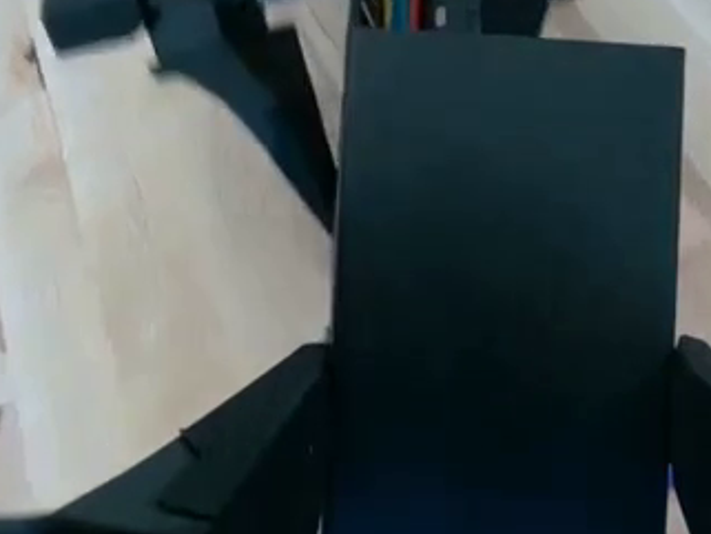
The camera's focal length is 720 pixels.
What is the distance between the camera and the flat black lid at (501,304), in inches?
3.9
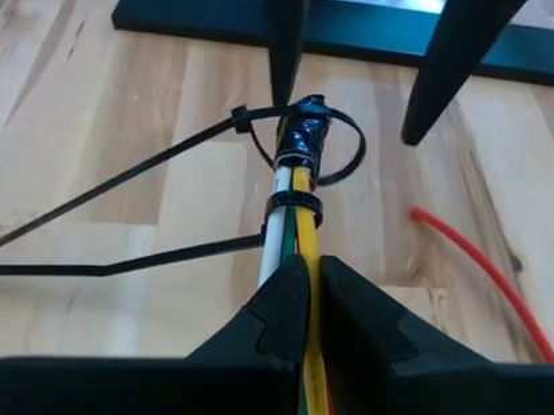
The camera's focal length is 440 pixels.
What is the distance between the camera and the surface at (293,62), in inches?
4.8
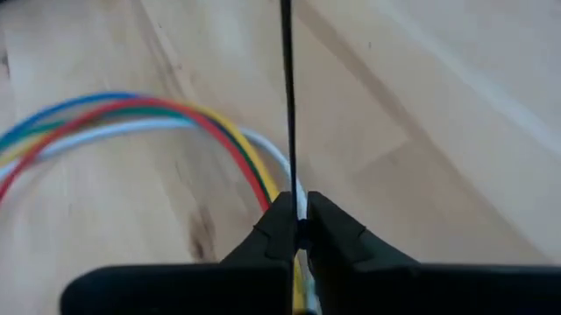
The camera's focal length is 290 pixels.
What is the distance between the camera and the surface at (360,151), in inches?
5.6
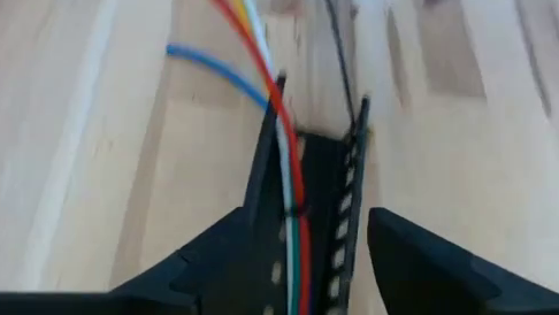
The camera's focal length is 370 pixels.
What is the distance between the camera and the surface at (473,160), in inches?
9.7
